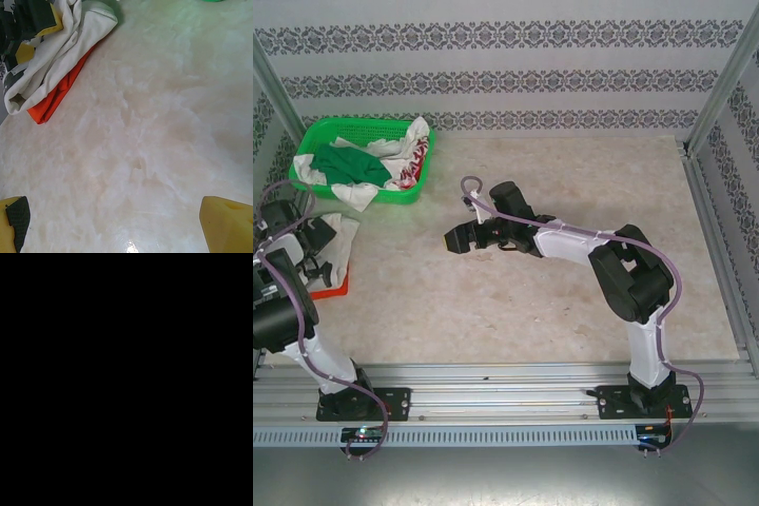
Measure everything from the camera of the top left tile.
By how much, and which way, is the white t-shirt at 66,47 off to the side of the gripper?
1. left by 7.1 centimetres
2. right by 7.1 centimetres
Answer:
1
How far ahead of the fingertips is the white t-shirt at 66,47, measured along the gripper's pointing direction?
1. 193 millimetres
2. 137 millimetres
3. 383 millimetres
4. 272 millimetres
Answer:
4
